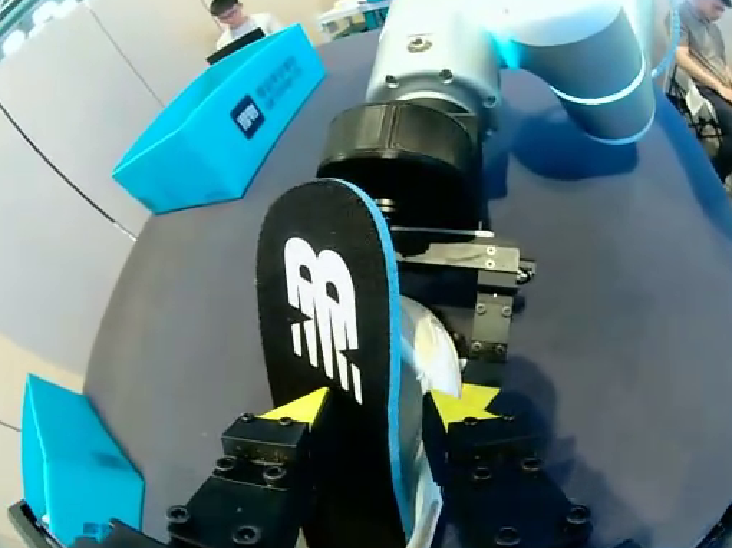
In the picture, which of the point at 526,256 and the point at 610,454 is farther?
the point at 526,256

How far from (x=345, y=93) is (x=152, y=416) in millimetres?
564

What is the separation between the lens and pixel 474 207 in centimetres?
13.4

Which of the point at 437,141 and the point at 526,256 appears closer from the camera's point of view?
the point at 437,141

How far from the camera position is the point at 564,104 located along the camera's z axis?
0.188m

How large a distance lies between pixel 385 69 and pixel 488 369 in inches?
7.28

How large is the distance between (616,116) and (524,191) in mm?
116

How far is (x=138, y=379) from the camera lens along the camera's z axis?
12.30 inches

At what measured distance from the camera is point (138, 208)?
1.333 meters

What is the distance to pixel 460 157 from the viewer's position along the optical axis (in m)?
0.108

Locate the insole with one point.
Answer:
[330,313]

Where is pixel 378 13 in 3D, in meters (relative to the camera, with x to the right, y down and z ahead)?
(0.050, -1.553, 1.314)

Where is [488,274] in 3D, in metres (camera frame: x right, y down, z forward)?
(0.061, 0.000, 0.144)

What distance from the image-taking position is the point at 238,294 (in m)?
0.307

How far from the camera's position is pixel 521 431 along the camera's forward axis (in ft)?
0.231

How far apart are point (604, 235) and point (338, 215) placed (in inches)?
9.12

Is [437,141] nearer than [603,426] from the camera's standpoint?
Yes

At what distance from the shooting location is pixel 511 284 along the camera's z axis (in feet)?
0.457
